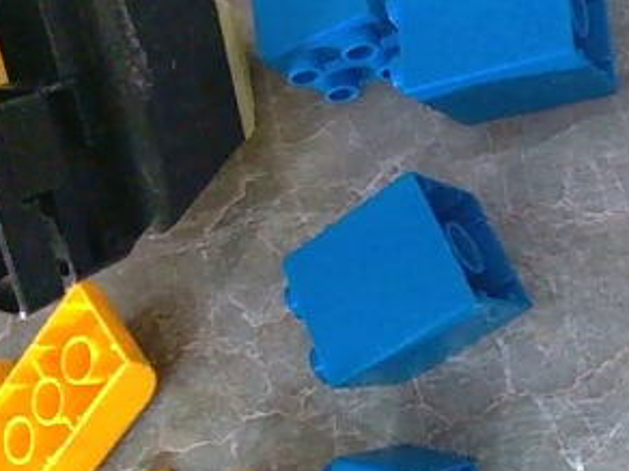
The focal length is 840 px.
Pixel column 169, row 366 is more remote from the camera than pixel column 390, row 469 by 78mm.
As far as I can tell, pixel column 470, row 414 is 195mm from the camera.
Pixel column 487, row 261 is at a depth of 187mm.
Along the camera's viewing axis, pixel column 591, row 20 is 178mm out.
The real-world distance between pixel column 470, row 414 and pixel column 591, row 20 is approximately 94mm.
The depth of pixel column 455, row 403 is 198mm.
Going straight from pixel column 72, row 429 to pixel column 455, row 403 covers 111mm.
Looking through the camera, pixel column 72, row 429 is about 244mm away.
